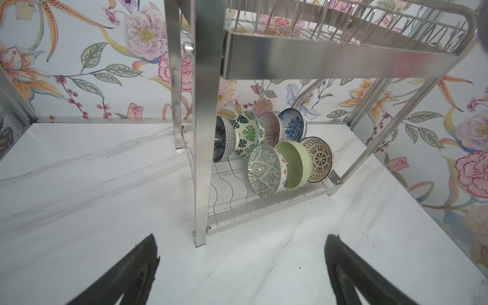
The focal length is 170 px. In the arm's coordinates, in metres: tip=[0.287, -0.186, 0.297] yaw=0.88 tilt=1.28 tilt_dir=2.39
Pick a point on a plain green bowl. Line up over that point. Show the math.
Plain green bowl: at (292, 167)
Where the gripper would land: below the picture
Error right in the picture ≈ 0.164 m
Error up in the picture ≈ 0.232 m
Picture right, in the arm's axes = (cos(yaw), sin(yaw)) = (cos(0.88), sin(0.88)) = (0.637, 0.771)
Picture up, in the arm's axes = (-sin(yaw), cos(yaw)) = (-0.771, 0.637)
Move = error right · picture right + error up · picture up = 0.164 · (0.637, 0.771) + 0.232 · (-0.771, 0.637) = (-0.074, 0.274) m
Goal = tip + move = (0.287, -0.186) + (-0.074, 0.274) = (0.213, 0.088) m
Distance to move = √((-0.074)² + 0.274²) = 0.284 m
Already lined up (within 0.02 m)? 0.284 ≥ 0.02, so no
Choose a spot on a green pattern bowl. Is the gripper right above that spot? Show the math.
Green pattern bowl: at (266, 170)
Where the gripper would land: below the picture
Error right in the picture ≈ 0.117 m
Error up in the picture ≈ 0.256 m
Picture right, in the arm's axes = (cos(yaw), sin(yaw)) = (cos(0.88), sin(0.88)) = (0.637, 0.771)
Picture up, in the arm's axes = (-sin(yaw), cos(yaw)) = (-0.771, 0.637)
Move = error right · picture right + error up · picture up = 0.117 · (0.637, 0.771) + 0.256 · (-0.771, 0.637) = (-0.123, 0.253) m
Goal = tip + move = (0.287, -0.186) + (-0.123, 0.253) = (0.164, 0.067) m
Distance to move = √((-0.123)² + 0.253²) = 0.281 m
Lined up (within 0.02 m)? 0.281 ≥ 0.02, so no
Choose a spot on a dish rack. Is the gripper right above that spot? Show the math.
Dish rack: at (206, 158)
Where the gripper would land: below the picture
Error right in the picture ≈ -0.029 m
Error up in the picture ≈ 0.094 m
Picture right, in the arm's axes = (cos(yaw), sin(yaw)) = (cos(0.88), sin(0.88)) = (0.637, 0.771)
Picture up, in the arm's axes = (-sin(yaw), cos(yaw)) = (-0.771, 0.637)
Move = error right · picture right + error up · picture up = -0.029 · (0.637, 0.771) + 0.094 · (-0.771, 0.637) = (-0.091, 0.038) m
Goal = tip + move = (0.287, -0.186) + (-0.091, 0.038) = (0.196, -0.148) m
Distance to move = √((-0.091)² + 0.038²) = 0.099 m
Lined up (within 0.02 m)? 0.099 ≥ 0.02, so no
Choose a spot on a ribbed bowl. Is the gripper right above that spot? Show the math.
Ribbed bowl: at (271, 128)
Where the gripper would land: below the picture
Error right in the picture ≈ 0.132 m
Error up in the picture ≈ 0.372 m
Picture right, in the arm's axes = (cos(yaw), sin(yaw)) = (cos(0.88), sin(0.88)) = (0.637, 0.771)
Picture up, in the arm's axes = (-sin(yaw), cos(yaw)) = (-0.771, 0.637)
Move = error right · picture right + error up · picture up = 0.132 · (0.637, 0.771) + 0.372 · (-0.771, 0.637) = (-0.203, 0.339) m
Goal = tip + move = (0.287, -0.186) + (-0.203, 0.339) = (0.084, 0.153) m
Distance to move = √((-0.203)² + 0.339²) = 0.395 m
Lined up (within 0.02 m)? 0.395 ≥ 0.02, so no
